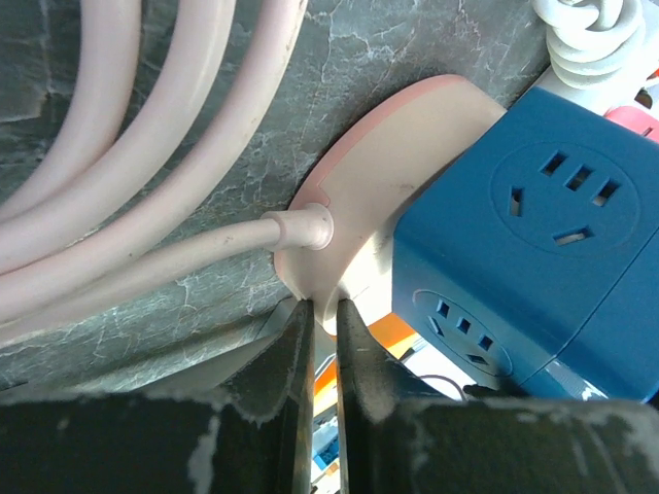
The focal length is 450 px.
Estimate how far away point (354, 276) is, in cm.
13.2
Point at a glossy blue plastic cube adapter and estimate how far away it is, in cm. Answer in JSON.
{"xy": [575, 239], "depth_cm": 9.8}
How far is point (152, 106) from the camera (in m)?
0.063
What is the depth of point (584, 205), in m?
0.101
